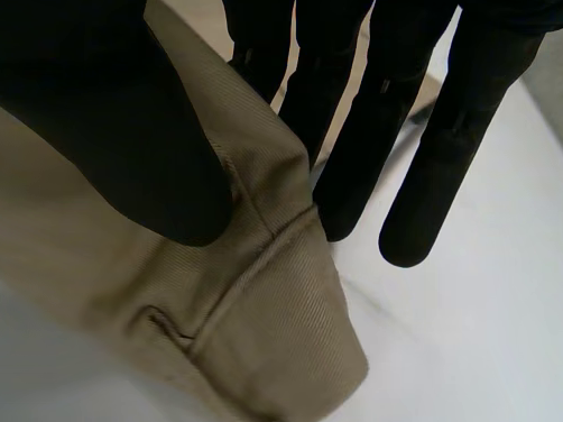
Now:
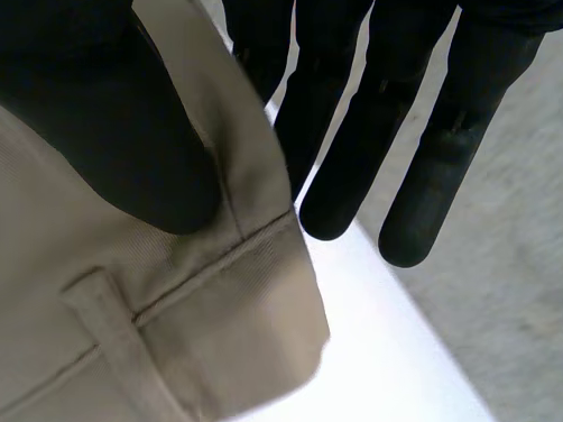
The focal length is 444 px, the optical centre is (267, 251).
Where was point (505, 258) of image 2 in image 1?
out of view
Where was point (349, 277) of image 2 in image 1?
[561, 211]
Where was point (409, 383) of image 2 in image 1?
out of view
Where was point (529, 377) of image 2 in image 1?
out of view
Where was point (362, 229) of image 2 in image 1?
out of view
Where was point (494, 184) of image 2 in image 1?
out of view
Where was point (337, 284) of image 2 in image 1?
[548, 214]
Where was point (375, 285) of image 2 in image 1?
out of view
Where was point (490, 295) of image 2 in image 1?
out of view
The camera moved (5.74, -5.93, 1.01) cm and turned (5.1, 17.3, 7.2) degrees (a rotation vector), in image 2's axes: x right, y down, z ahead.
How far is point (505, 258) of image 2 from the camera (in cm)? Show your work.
Match in image 1: out of view, so can't triangulate
Estimated depth ~ 58.5 cm
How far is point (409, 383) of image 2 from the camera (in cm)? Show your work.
Match in image 1: out of view, so can't triangulate
Estimated depth ~ 49.5 cm
